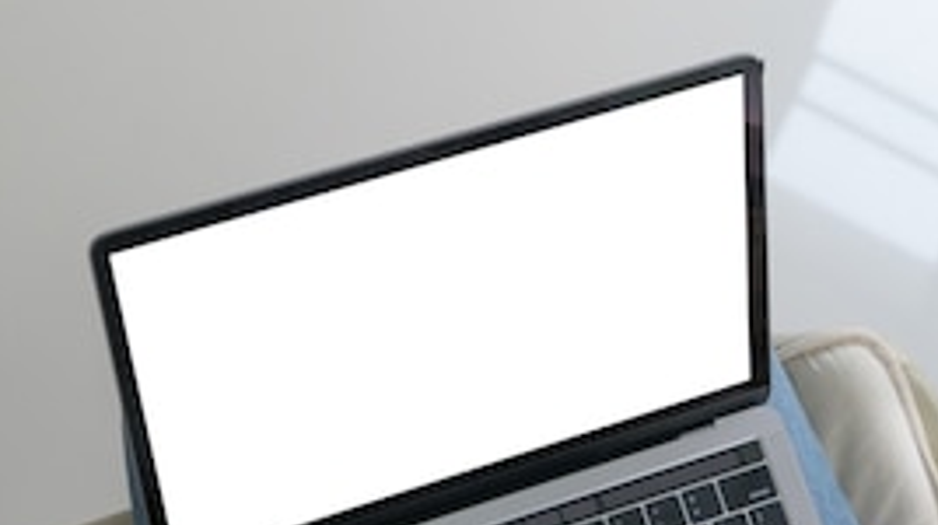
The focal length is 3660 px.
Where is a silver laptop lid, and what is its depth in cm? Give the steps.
Position in the image: (442, 323)
Edge pixels: (134, 435), (757, 204)
Apparent size = √((757 − 134)² + (435 − 204)²) = 664 px
Actual size ≈ 29.9 cm
Distance from the camera = focal length × actual size ÷ apparent size = 3660 × 29.9 ÷ 664 = 164.8 cm
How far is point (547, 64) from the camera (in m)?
2.307
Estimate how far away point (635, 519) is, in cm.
171.2
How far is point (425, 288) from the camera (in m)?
1.641
